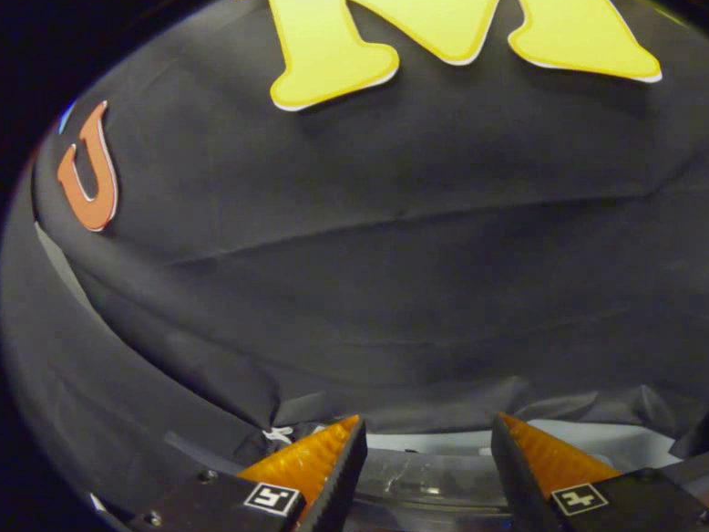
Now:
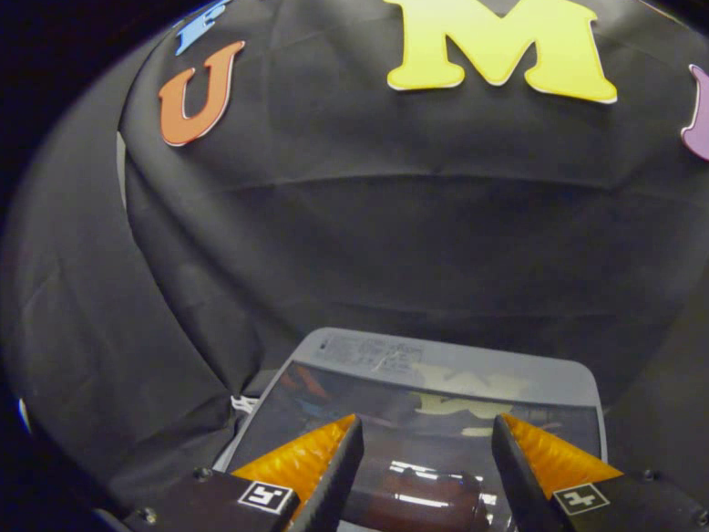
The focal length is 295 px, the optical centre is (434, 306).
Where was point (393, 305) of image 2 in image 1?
[394, 344]
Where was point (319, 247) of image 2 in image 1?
[292, 307]
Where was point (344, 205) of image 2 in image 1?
[299, 267]
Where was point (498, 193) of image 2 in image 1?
[496, 226]
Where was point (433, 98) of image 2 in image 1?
[357, 109]
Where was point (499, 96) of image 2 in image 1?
[471, 83]
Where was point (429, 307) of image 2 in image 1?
[435, 342]
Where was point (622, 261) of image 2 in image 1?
[653, 272]
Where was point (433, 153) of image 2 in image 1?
[388, 188]
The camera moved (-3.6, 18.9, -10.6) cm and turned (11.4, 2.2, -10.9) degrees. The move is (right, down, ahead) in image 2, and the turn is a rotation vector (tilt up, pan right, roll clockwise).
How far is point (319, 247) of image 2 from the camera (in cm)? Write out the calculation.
Same point in image 1: (292, 307)
Lens distortion: too large to triangulate
Depth ≈ 57.5 cm
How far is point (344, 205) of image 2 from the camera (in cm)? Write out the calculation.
Same point in image 1: (299, 267)
Lens distortion: too large to triangulate
Depth ≈ 49.8 cm
